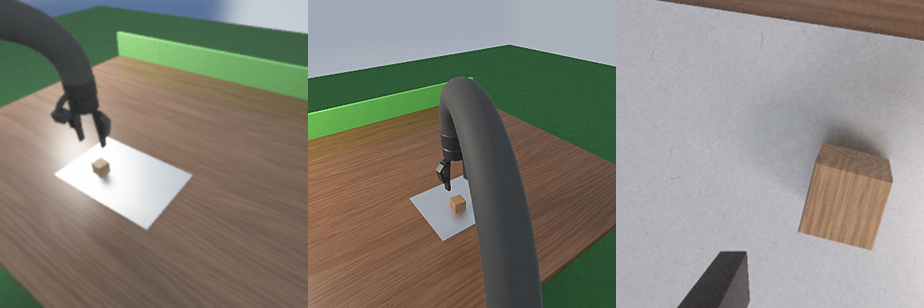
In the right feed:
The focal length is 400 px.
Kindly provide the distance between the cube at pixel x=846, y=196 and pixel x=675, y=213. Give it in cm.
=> Around 11.0 centimeters, point to point.
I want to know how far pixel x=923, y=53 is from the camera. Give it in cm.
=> Approximately 19.2 centimeters.
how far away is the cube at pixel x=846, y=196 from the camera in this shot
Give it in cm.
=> 18.3 centimeters or so.
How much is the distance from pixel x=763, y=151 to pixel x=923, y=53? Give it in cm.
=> Around 10.1 centimeters, point to point.
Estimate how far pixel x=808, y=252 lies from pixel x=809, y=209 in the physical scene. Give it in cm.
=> About 5.8 centimeters.
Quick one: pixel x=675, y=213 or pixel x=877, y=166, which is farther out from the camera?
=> Pixel x=675, y=213 lies farther out.
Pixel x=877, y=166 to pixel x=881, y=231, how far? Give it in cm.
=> 5.0 centimeters
